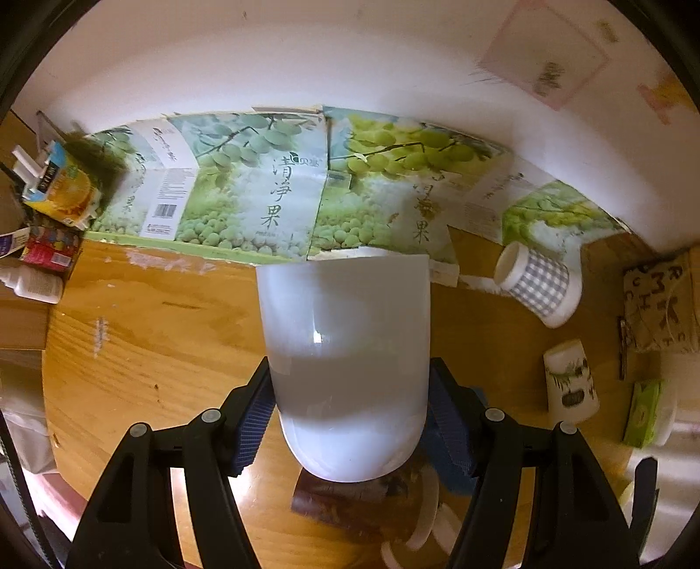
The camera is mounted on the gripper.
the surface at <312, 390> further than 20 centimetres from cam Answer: no
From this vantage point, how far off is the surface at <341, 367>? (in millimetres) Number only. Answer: 84
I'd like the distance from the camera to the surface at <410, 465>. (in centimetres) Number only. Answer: 18.9
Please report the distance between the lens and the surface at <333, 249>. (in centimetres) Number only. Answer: 25.6
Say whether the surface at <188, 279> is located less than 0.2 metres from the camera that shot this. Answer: no
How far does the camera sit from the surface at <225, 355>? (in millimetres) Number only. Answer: 233
